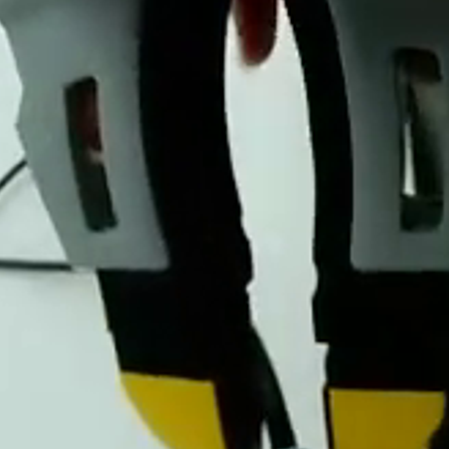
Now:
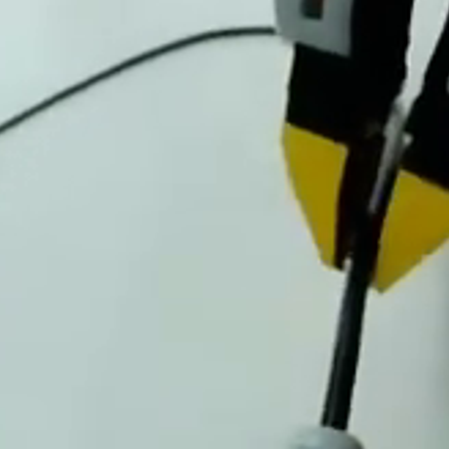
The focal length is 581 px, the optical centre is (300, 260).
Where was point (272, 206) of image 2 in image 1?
hidden
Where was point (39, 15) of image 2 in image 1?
out of view
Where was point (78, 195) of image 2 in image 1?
out of view
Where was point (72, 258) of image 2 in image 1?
out of view
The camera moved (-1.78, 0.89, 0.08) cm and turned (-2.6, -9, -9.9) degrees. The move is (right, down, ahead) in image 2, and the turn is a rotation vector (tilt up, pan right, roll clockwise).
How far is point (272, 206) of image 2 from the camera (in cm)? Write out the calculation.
Match in image 1: hidden, so can't triangulate
Depth ≈ 29.1 cm
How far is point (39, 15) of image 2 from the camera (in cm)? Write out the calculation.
Match in image 1: out of view, so can't triangulate
Depth ≈ 52.6 cm
